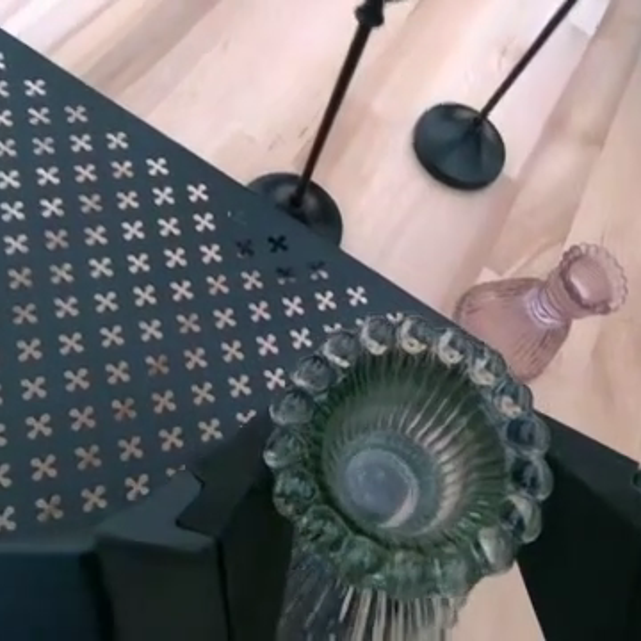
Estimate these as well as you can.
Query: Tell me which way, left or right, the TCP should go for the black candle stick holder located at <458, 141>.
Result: right
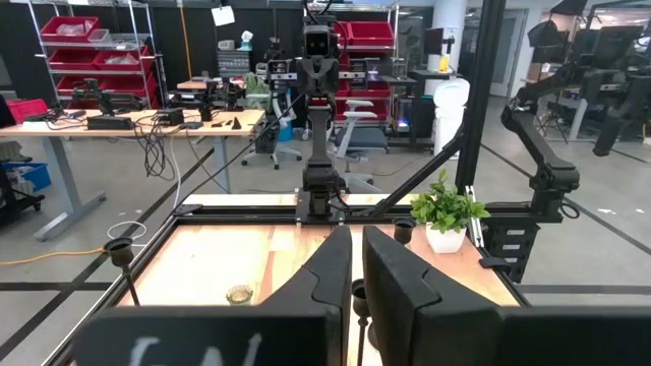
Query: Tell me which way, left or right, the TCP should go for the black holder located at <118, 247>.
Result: left
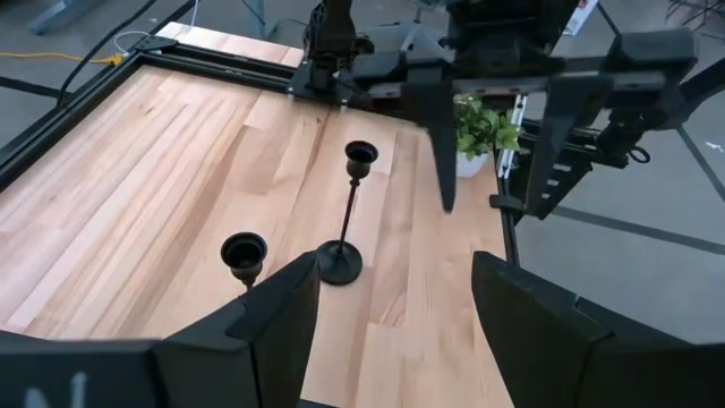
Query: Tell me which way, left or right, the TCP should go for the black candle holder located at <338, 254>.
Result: left
